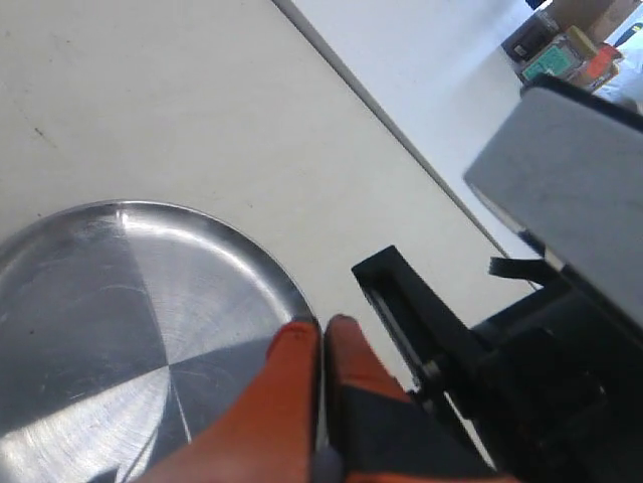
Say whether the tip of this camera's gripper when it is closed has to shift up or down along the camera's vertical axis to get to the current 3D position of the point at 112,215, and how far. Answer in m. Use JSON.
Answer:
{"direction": "up", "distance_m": 0.034}

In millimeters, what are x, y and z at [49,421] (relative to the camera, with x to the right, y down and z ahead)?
(-154, 115, 285)

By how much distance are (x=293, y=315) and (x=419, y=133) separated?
0.448 meters

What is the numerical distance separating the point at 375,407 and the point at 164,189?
1.272 feet

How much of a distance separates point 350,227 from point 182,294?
0.227 metres

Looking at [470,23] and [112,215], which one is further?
[470,23]

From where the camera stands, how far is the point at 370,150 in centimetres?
67.7

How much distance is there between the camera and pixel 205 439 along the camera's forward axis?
6.8cm

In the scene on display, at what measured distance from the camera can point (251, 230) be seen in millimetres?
465

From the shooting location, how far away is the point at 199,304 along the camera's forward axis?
15.14 inches

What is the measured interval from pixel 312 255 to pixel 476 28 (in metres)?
1.104

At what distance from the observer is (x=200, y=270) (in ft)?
1.320

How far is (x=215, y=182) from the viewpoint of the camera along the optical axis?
47.3 centimetres

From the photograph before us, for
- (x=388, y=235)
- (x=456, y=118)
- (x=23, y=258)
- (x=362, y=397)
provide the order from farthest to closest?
(x=456, y=118) > (x=388, y=235) > (x=23, y=258) > (x=362, y=397)

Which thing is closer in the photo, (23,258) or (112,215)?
(23,258)

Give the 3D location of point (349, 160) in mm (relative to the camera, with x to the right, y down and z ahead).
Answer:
(37, -75, 631)

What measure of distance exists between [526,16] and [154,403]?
6.372 ft

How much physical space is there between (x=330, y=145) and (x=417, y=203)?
14.5cm

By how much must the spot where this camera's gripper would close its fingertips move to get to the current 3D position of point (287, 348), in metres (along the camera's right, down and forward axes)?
(-0.008, -0.007, -0.023)

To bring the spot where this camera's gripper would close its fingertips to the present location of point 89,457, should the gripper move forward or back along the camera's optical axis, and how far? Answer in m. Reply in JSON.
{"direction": "forward", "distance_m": 0.167}

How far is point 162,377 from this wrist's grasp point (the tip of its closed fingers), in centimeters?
25.5

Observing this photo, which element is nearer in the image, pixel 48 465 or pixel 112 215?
pixel 48 465

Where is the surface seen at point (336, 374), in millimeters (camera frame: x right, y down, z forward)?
(3, 28, 91)

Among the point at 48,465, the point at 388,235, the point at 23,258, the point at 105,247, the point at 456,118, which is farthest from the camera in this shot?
the point at 456,118

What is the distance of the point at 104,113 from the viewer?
444mm

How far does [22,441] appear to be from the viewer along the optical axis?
0.893 ft

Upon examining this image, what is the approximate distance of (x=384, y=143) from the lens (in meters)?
0.709
